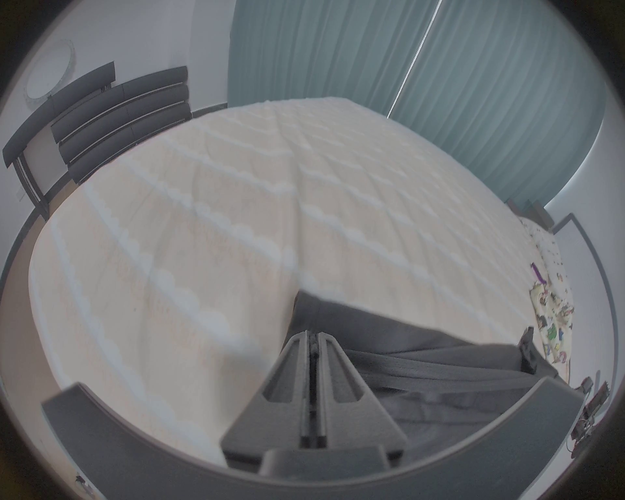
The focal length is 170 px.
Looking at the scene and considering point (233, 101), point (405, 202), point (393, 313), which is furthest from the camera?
point (233, 101)

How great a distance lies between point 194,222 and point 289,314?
0.417 feet

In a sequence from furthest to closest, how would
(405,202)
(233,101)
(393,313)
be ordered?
(233,101)
(405,202)
(393,313)

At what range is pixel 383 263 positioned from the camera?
6.81 inches

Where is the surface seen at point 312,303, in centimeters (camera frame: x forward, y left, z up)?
(12.8, 0.0, -4.2)

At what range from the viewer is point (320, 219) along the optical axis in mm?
186

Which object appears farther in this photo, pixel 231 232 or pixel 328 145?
pixel 328 145

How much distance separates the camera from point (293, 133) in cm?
31.4

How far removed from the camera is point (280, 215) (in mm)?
174

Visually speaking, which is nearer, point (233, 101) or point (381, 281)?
point (381, 281)

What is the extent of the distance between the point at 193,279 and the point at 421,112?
161.0 centimetres

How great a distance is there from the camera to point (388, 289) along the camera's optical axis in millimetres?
157

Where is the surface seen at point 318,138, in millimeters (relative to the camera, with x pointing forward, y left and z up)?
(326, -14, 242)

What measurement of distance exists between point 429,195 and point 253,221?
35.0 cm

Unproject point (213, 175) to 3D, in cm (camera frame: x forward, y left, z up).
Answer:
(19.1, 12.9, 9.8)

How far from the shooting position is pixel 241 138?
26.0 cm

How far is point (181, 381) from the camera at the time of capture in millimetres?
77

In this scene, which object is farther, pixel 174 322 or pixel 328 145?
pixel 328 145

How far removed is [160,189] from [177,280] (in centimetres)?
13.4

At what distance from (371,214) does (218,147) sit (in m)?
0.262

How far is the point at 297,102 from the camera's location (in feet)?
1.717

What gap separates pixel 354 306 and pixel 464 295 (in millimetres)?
179

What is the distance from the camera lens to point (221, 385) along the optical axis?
84mm
